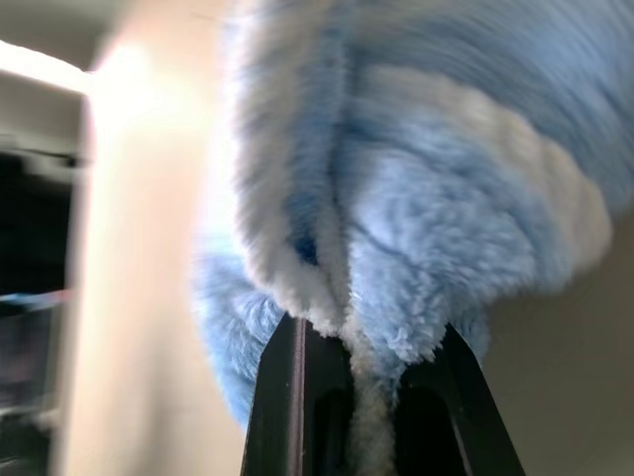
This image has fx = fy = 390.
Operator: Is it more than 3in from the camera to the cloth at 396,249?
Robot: no
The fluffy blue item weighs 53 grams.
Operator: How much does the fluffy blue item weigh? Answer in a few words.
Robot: 53 grams
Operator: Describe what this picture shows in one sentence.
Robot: A black gripper is pinching a fluffy light blue cloth with whitish edging above a pale surface, with a blurry dark background at the left.
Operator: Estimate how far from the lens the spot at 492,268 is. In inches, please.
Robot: 2.5
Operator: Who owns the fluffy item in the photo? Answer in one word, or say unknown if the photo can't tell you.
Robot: Unknown
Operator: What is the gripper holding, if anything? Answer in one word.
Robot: Cloth
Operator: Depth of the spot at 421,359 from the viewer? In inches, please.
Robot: 2.5
